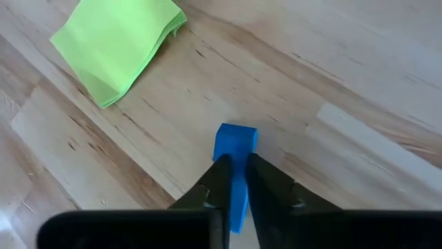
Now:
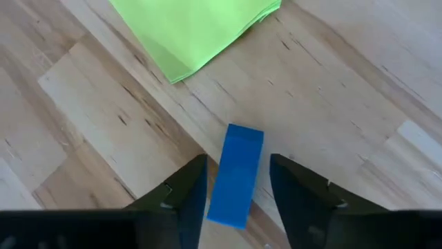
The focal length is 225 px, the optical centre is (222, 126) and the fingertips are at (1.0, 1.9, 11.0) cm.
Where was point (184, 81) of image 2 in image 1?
[116, 103]
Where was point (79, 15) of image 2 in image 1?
[36, 64]
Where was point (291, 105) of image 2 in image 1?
[211, 109]
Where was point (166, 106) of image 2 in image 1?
[103, 128]
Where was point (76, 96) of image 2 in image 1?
[37, 132]
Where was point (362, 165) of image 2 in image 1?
[287, 158]
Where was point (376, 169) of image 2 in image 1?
[300, 160]
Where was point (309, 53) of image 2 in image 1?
[222, 56]
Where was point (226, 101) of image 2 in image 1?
[152, 115]
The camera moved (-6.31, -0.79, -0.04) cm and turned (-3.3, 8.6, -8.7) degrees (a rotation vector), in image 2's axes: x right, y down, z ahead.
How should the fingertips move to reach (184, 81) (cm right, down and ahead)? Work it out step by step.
Match in image 1: (116, 103)
Lens distortion: small
With the camera's turn undone = (116, 103) rotated by (3.3, -8.6, 8.7) degrees = (76, 67)
Disparity in x = 76 − 184 = -108 px
Pixels from centre = 76 − 222 = -146 px
Depth = (focal length × move right − pixels from centre × move ahead) / disparity = (225 × (-6.31) − (-146) × (-0.04)) / (-108) = (-1419.75 − 5.84) / (-108) = -1425.59 / (-108) = 13.2 cm
Right of the camera = (x − centre x) × depth / focal length = (184 − 222) × 13.2 / 225 = -2.2 cm
Down from the camera = (y − centre y) × depth / focal length = (81 − 126) × 13.2 / 225 = -2.6 cm
Offset = (right, down, depth) − fingertips = (-2.2, -2.6, 13.2) − (1.0, 1.9, 11.0) = (-3.2, -4.5, 2.2) cm
Between the fingers? no
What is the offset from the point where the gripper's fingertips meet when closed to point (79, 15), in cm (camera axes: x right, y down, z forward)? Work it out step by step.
Match in image 1: (36, 64)
Lens distortion: small
With the camera's turn undone = (36, 64) rotated by (3.3, -8.6, 8.7) degrees = (-19, 4)
Disparity in x = -19 − 79 = -98 px
Pixels from centre = -19 − 222 = -241 px
Depth = (focal length × move right − pixels from centre × move ahead) / disparity = (225 × (-6.31) − (-241) × (-0.04)) / (-98) = (-1419.75 − 9.64) / (-98) = -1429.39 / (-98) = 14.6 cm
Right of the camera ≈ -9.5 cm
Down from the camera ≈ -7.3 cm
Offset = (right, down, depth) − fingertips = (-9.5, -7.3, 14.6) − (1.0, 1.9, 11.0) = (-10.5, -9.2, 3.6) cm
Between the fingers? no
